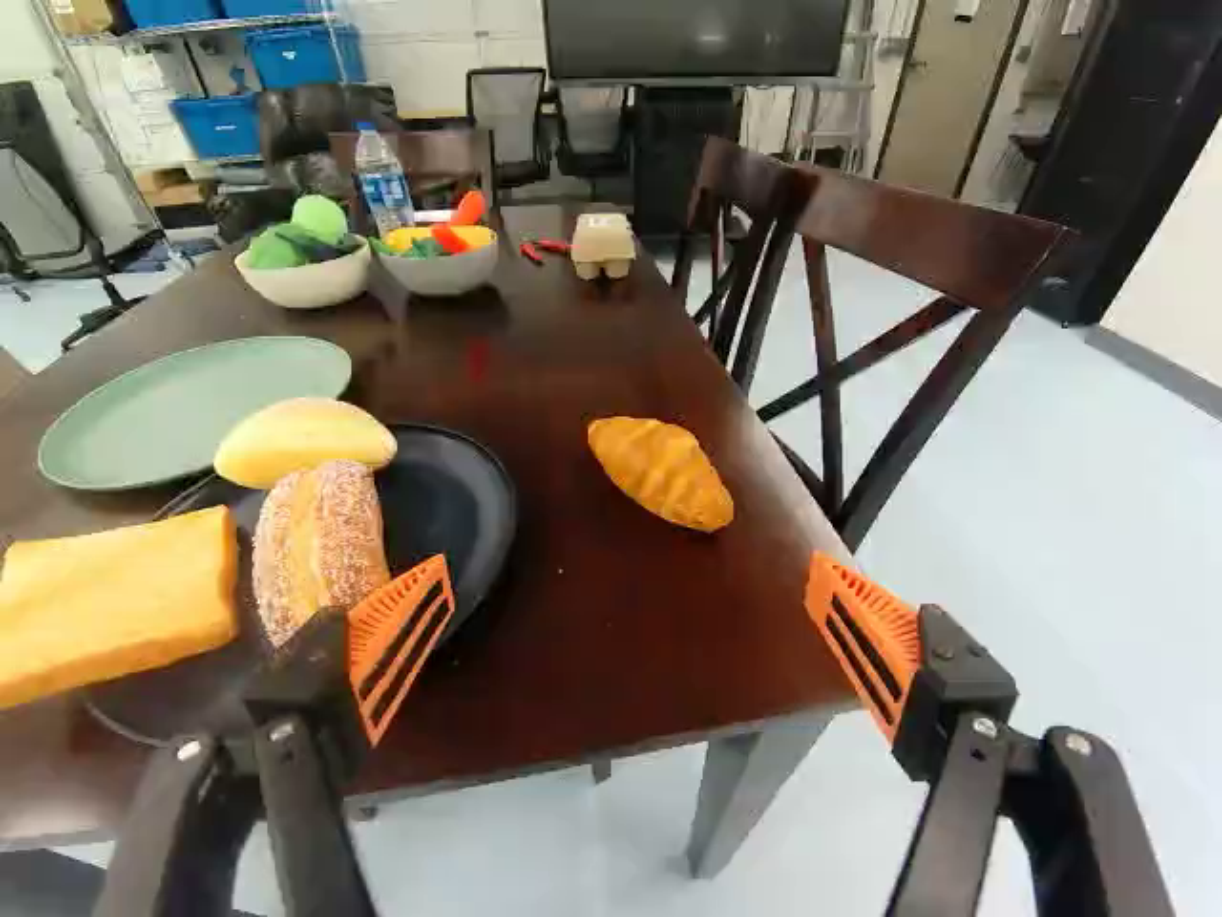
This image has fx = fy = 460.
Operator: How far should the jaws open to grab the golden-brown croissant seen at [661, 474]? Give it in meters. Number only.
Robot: 0.063
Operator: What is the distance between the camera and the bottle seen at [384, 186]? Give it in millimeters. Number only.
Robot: 670
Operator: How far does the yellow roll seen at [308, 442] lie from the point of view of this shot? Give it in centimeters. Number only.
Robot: 32.0
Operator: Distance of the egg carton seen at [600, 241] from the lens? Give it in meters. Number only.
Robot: 0.680
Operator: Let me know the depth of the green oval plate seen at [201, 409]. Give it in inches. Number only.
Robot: 17.8
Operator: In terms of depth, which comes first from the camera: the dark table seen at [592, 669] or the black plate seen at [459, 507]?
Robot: dark table
